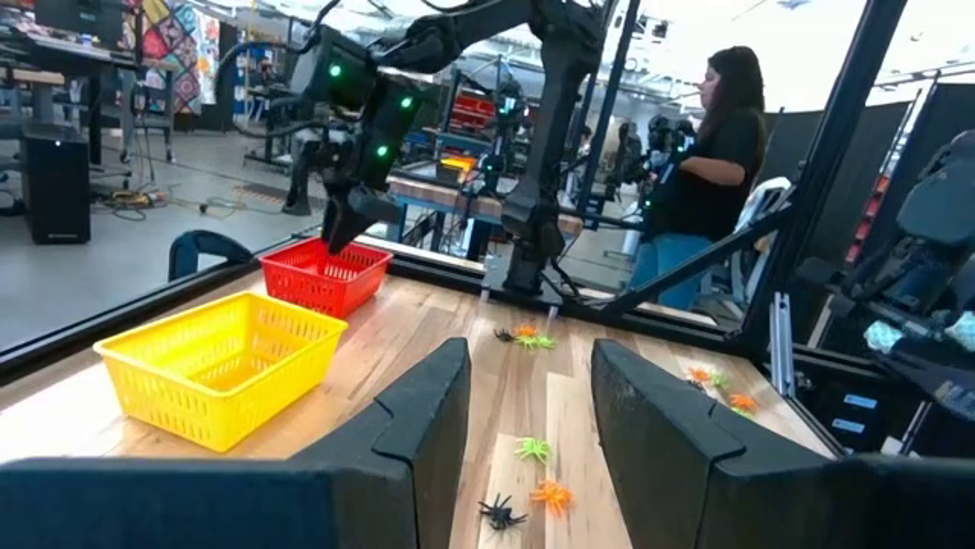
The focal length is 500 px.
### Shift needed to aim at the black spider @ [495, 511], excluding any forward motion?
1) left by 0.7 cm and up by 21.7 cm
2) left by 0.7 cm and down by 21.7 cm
2

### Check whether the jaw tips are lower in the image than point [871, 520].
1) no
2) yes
1

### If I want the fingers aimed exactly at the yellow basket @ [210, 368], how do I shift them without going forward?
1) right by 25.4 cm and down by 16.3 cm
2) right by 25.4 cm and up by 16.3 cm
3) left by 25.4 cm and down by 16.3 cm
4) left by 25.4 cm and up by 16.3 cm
3

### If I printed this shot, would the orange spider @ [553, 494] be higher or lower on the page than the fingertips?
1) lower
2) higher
1

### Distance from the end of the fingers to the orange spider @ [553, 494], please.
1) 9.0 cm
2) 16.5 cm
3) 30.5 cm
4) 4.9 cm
3

